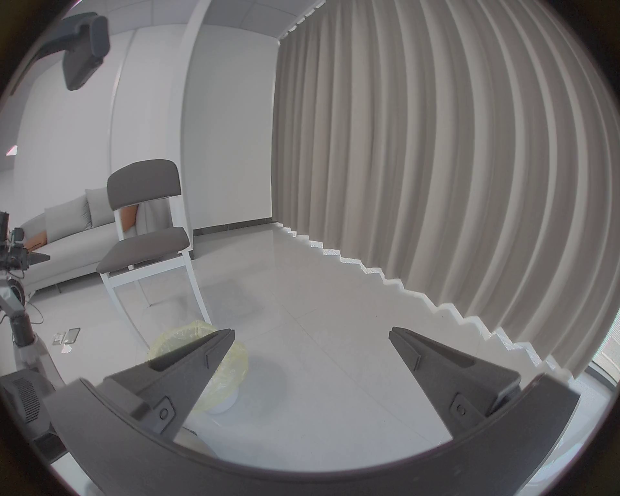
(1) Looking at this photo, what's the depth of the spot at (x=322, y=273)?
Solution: 1.241 meters
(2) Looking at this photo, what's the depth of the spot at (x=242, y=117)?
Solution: 1.752 meters
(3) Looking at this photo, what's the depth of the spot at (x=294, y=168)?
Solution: 1.763 meters
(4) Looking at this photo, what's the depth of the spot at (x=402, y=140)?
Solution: 0.815 meters
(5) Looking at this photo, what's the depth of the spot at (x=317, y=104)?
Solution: 1.256 meters
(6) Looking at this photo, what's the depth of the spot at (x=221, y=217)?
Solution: 2.057 meters
